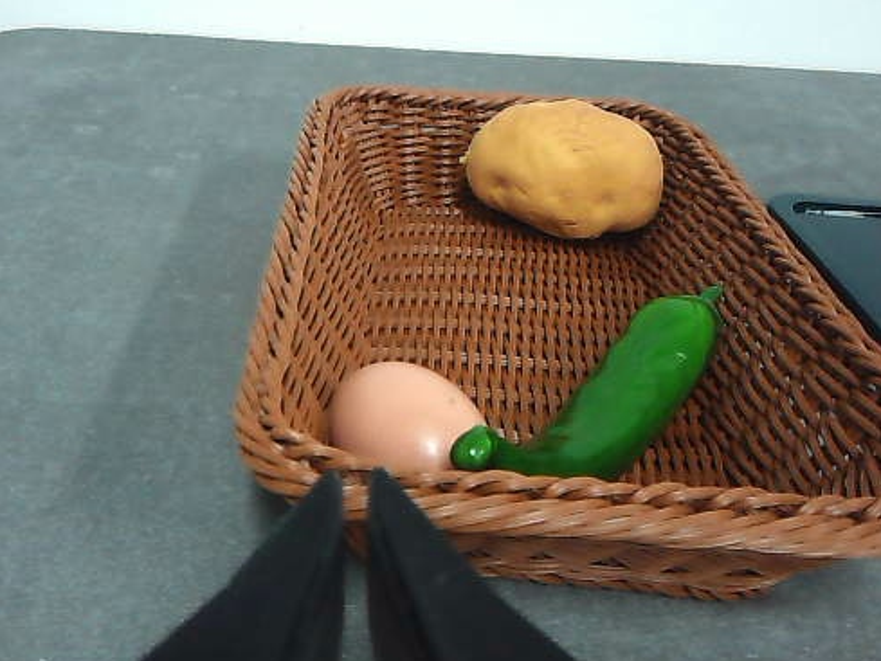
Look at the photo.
the orange fruit at <563, 168> overall length (centimetres): 9.2
the orange fruit at <563, 168> width (centimetres): 6.4
3D dist the green pepper at <615, 398> to the wicker basket at <307, 260> (centimetres): 11.3
the egg at <402, 415> distance from lens (centimetres): 24.1
